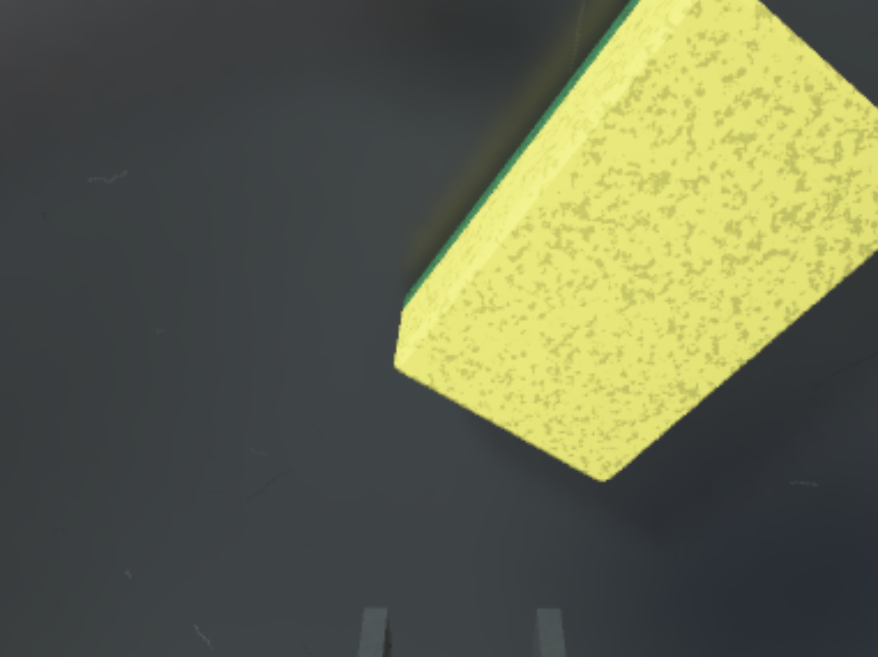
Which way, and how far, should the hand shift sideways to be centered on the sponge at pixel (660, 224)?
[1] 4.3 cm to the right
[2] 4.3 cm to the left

1

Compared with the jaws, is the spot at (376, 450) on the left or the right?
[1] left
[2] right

1

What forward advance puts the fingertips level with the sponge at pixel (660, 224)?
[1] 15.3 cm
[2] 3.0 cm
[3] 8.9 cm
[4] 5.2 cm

3

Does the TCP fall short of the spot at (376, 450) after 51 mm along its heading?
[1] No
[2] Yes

2

